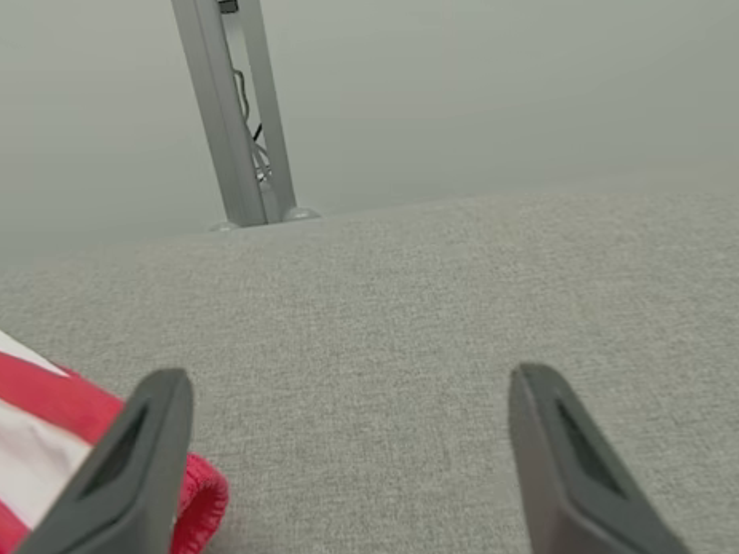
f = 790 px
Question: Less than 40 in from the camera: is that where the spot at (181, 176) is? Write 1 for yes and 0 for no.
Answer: 1

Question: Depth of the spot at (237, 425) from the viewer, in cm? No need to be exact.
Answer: 27 cm, roughly.

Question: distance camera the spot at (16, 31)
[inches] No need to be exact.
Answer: It's about 25 in away.

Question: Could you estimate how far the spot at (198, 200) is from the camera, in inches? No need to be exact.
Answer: 29 in.

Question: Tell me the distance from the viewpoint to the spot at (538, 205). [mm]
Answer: Roughly 424 mm.

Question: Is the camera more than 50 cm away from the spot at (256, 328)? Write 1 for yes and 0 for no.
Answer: 0

